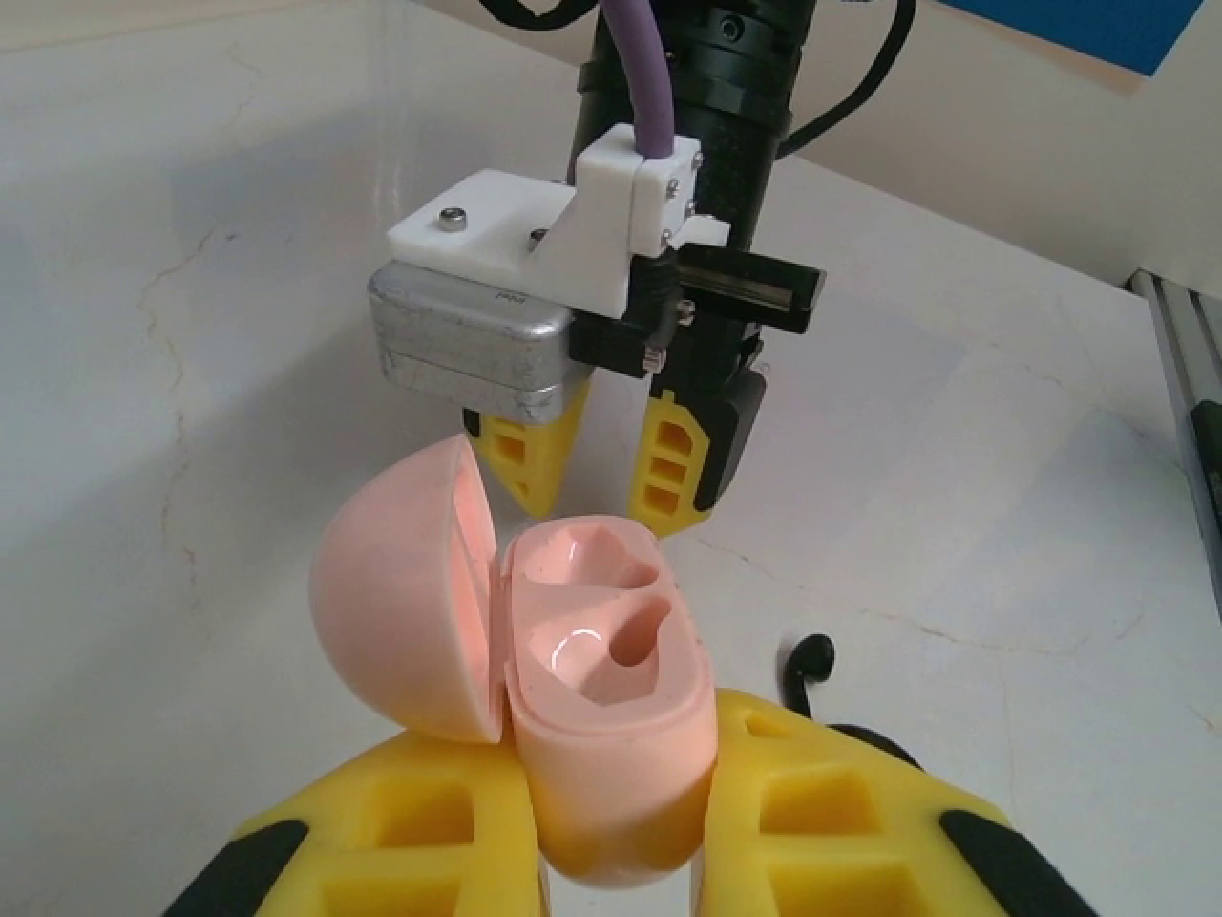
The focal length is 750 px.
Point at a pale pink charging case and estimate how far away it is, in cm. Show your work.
Pixel: (608, 711)
Edge pixels: (361, 489), (705, 789)
Apparent size = √((705 - 361)² + (789 - 489)²) = 456 px
Physical size ≈ 4.3 cm
Distance from the camera = focal length · physical size / apparent size = 750 · 4.3 / 456 = 7.1 cm
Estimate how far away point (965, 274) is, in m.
0.522
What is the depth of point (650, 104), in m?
0.118
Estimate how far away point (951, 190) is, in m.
0.635
